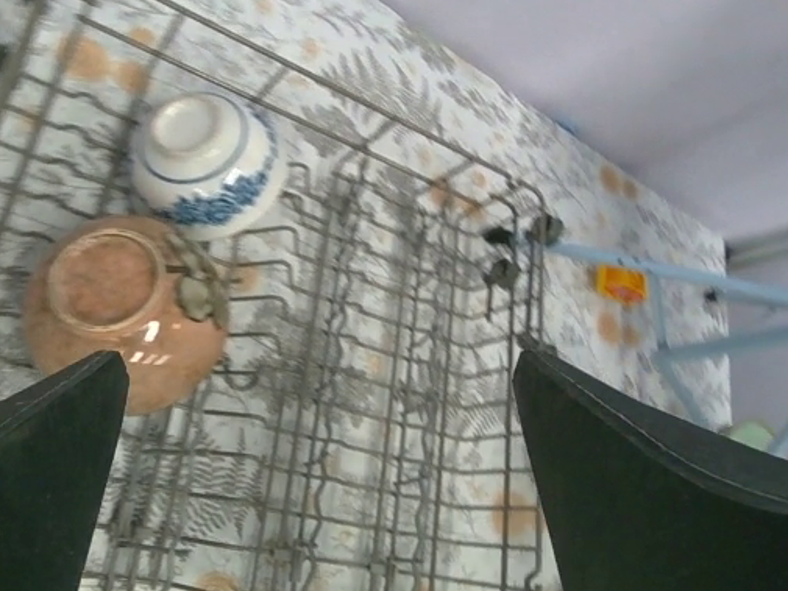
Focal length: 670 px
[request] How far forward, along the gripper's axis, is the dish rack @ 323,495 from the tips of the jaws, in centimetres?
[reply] 12
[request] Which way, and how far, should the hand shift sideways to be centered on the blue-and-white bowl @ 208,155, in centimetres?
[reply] 8 to the left
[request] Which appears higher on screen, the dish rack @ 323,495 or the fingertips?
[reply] The fingertips.
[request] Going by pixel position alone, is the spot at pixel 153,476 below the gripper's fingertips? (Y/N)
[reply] Y.
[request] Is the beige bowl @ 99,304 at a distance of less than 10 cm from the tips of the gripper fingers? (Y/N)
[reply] N.
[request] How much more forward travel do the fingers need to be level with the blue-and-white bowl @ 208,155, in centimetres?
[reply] 26
